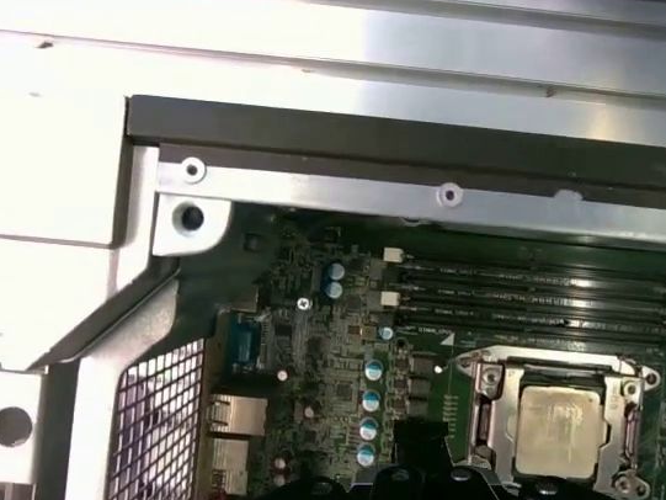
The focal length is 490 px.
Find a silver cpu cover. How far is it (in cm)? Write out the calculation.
Position in the image: (557, 413)
Endpoints: (472, 414), (637, 429)
Apparent span = √((637 − 472)² + (429 − 414)²) = 166 px
Real span ≈ 8.1 cm
Distance from the camera = focal length × real span ÷ apparent span = 490 × 8.1 ÷ 166 = 23.9 cm
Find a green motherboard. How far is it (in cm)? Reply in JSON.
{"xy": [368, 308], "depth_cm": 24.1}
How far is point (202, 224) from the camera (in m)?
0.10
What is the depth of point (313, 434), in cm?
24.1
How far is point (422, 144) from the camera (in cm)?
9.3
